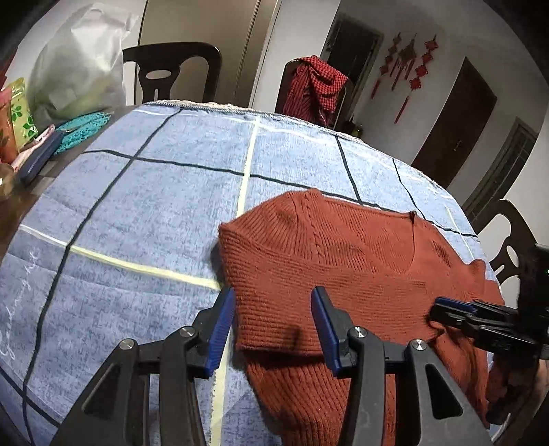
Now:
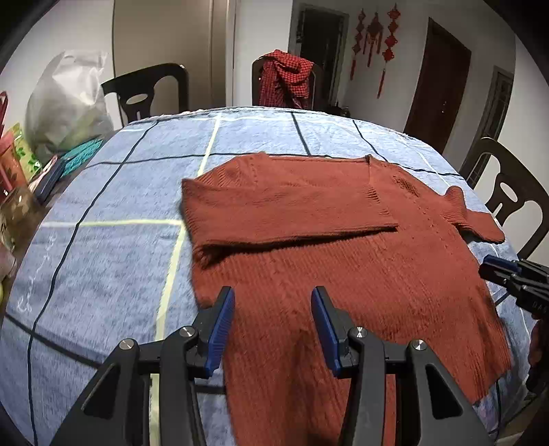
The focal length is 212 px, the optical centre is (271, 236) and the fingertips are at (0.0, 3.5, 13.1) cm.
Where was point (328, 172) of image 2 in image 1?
[380, 230]
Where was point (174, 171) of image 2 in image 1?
[205, 191]
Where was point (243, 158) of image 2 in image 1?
[296, 195]
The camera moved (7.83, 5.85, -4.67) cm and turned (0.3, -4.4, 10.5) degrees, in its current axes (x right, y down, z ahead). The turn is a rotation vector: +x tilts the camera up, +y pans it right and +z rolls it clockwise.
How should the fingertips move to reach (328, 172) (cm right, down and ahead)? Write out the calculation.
In image 1: (380, 230)
Lens distortion: too large to triangulate
Estimated depth ≈ 28.9 cm
Right of the camera ≈ 8.2 cm
Down from the camera ≈ -9.2 cm
From the fingertips = (right, down, depth) - fingertips = (8.2, -9.2, 28.9) - (0.0, 3.5, 13.1) = (8.2, -12.7, 15.8) cm
Between the fingers? no
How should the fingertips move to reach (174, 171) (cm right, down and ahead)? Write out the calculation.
In image 1: (205, 191)
Lens distortion: too large to triangulate
Estimated depth ≈ 27.5 cm
Right of the camera ≈ -14.2 cm
Down from the camera ≈ -9.4 cm
From the fingertips = (right, down, depth) - fingertips = (-14.2, -9.4, 27.5) - (0.0, 3.5, 13.1) = (-14.2, -12.9, 14.4) cm
Between the fingers? no
